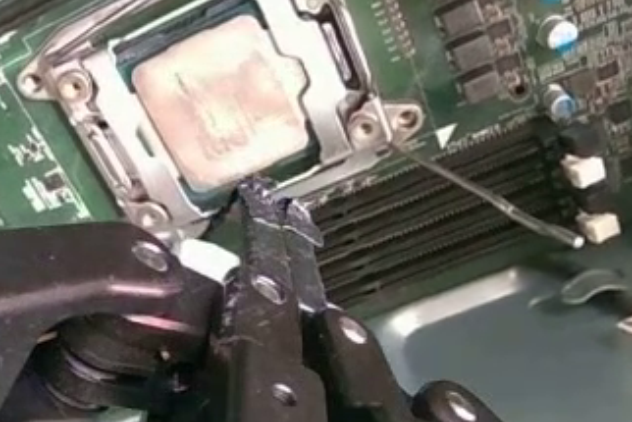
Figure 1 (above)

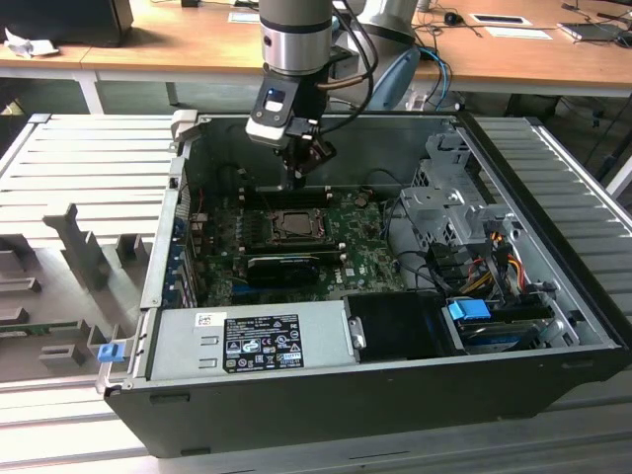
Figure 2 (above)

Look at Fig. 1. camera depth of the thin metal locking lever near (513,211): 24 centimeters
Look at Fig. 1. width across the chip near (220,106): 4 centimeters
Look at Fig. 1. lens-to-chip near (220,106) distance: 22 centimeters
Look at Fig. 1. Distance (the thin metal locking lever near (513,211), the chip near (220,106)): 10 centimeters
